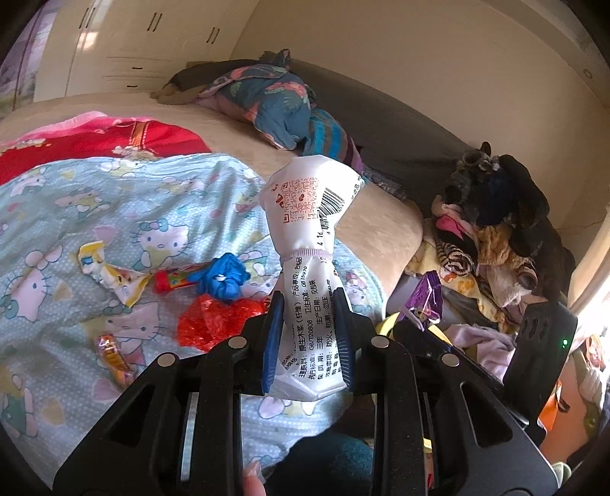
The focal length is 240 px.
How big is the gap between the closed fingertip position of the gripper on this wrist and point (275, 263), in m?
0.265

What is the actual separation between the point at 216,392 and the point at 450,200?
1.178 m

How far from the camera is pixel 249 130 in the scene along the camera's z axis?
113.2 centimetres

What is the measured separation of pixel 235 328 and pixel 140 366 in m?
0.113

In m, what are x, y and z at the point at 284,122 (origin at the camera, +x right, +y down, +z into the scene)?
(-0.092, -0.552, 0.976)

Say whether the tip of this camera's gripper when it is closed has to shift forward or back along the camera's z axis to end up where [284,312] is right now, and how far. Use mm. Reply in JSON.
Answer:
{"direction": "back", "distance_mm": 21}

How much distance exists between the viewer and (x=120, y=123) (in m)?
0.488

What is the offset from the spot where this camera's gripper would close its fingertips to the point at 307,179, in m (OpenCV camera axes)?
(0.001, -0.071, 0.001)

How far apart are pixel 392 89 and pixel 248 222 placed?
1.805 meters

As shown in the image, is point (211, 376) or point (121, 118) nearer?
point (211, 376)

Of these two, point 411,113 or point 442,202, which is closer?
point 442,202

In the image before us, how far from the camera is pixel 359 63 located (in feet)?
5.111

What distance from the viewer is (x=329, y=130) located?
111.8 cm

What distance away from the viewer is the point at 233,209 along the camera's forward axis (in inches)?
17.38

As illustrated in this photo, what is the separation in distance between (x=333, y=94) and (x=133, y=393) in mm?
1966

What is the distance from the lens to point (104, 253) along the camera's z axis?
0.752ft

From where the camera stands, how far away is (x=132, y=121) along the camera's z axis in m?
0.496

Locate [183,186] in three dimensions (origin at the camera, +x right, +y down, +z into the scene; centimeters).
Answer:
(-25.8, -11.9, 44.0)

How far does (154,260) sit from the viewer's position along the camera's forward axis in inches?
11.59

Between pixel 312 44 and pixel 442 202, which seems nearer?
pixel 442 202

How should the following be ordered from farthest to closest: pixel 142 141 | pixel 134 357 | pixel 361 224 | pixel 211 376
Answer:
pixel 361 224 > pixel 142 141 > pixel 134 357 > pixel 211 376

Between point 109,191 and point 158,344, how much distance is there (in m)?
0.301

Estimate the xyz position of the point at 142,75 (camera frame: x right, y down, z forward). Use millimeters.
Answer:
(-1703, -1746, 1522)

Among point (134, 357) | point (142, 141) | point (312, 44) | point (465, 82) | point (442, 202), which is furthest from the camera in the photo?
point (312, 44)

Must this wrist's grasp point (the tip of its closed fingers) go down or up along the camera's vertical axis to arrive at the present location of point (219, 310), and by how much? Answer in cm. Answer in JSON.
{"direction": "down", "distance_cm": 3.6}

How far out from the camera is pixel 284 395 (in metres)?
0.098

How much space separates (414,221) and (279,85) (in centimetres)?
96.6
